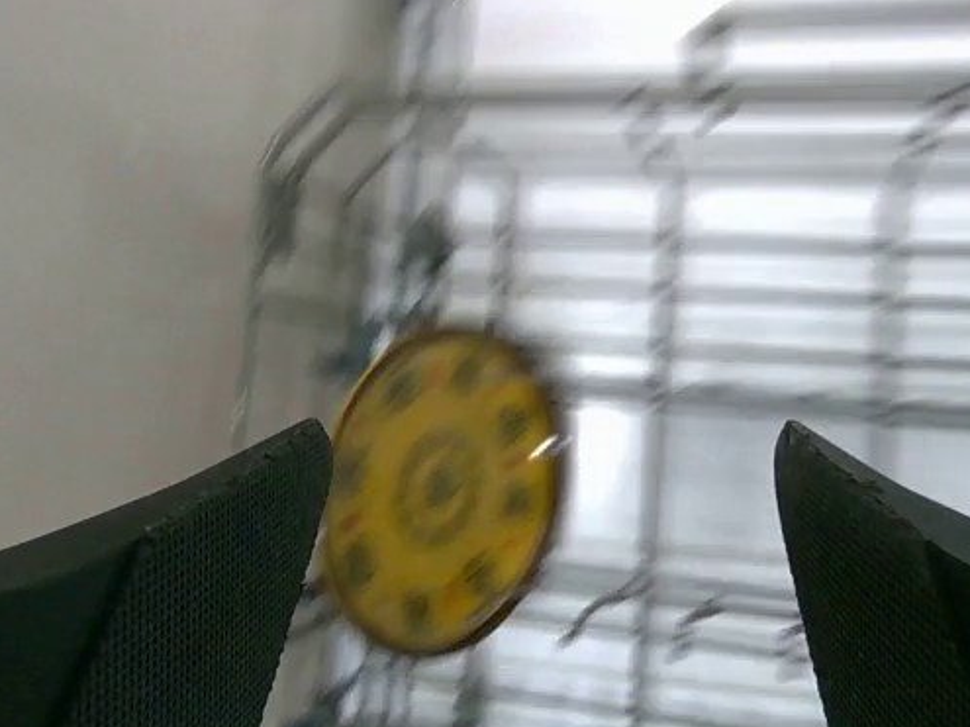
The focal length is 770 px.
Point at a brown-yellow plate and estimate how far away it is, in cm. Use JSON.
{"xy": [449, 436], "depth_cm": 35.6}
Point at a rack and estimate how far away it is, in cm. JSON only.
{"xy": [698, 324], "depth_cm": 40.9}
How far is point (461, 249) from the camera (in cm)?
43.5
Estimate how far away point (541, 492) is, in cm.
39.5
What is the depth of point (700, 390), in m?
0.405
